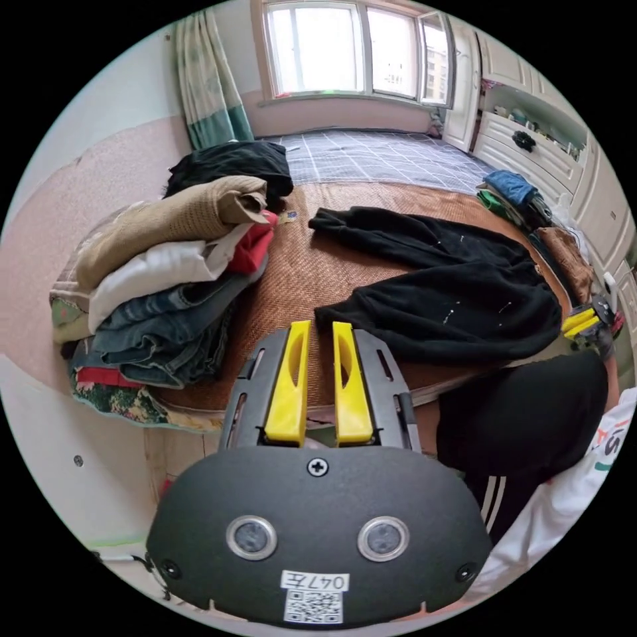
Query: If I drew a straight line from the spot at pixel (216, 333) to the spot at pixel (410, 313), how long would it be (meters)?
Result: about 0.361 meters
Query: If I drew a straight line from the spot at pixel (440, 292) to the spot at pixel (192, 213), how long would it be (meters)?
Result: about 0.458 meters
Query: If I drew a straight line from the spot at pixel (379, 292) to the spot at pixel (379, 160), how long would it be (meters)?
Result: about 1.133 meters
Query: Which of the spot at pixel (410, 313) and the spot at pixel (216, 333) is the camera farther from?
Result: the spot at pixel (410, 313)
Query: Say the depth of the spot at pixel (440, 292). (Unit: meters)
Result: about 0.354 meters
